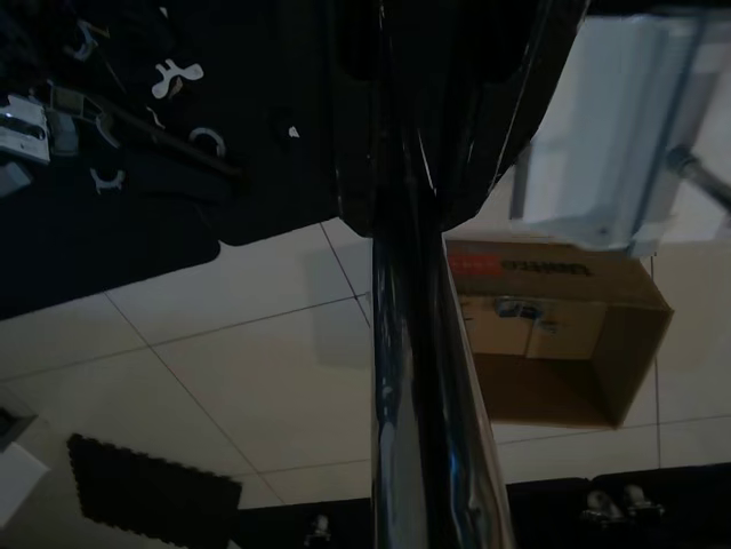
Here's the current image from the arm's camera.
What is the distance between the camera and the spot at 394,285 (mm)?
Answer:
81 millimeters.
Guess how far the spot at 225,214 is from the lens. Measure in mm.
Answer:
771 millimeters.
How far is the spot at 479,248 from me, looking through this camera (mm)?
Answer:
715 millimeters.
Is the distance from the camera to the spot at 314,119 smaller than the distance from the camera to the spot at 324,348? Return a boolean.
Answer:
True
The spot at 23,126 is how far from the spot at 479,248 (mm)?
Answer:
733 millimeters.
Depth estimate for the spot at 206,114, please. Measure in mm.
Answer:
673 millimeters.
